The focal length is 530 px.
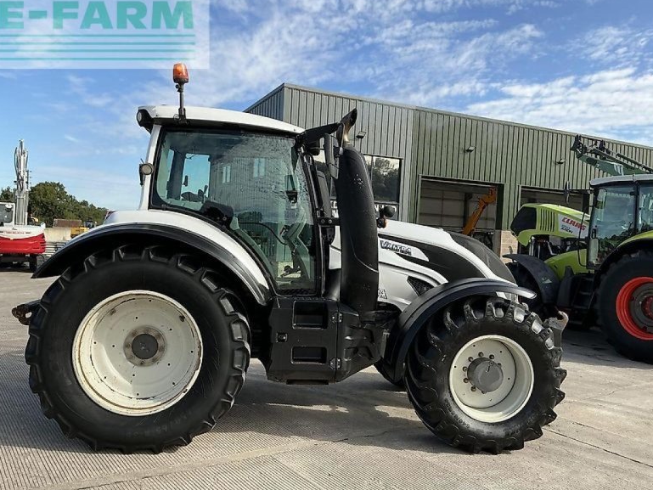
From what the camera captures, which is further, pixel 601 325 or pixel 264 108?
pixel 264 108

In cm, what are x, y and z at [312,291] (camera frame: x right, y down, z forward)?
(-9, 33, 369)

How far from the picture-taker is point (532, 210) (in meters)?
10.2

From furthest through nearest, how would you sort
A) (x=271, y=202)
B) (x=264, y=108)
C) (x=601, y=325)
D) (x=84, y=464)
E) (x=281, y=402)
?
(x=264, y=108), (x=601, y=325), (x=281, y=402), (x=271, y=202), (x=84, y=464)

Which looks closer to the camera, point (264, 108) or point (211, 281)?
point (211, 281)

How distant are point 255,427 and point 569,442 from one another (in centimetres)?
226

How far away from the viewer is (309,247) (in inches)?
147

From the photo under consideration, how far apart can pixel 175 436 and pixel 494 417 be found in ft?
6.96

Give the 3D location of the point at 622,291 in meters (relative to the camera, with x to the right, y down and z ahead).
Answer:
(3.97, 0.62, 7.12)

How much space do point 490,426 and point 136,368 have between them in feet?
7.83

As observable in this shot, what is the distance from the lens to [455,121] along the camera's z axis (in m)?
18.0

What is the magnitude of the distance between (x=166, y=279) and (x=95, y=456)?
1.14m

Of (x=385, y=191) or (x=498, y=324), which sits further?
(x=385, y=191)

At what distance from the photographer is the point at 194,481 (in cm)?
296

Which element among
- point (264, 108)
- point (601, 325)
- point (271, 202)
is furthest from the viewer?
point (264, 108)

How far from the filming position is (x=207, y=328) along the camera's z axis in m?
3.33

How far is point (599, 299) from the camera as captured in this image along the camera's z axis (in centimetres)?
731

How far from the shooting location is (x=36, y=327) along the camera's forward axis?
127 inches

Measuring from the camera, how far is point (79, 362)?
10.9 feet

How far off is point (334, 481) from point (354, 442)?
23.7 inches

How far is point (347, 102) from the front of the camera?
52.0 ft

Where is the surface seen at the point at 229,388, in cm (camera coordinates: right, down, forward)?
(-61, 90, 333)

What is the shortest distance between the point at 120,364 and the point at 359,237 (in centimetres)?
179
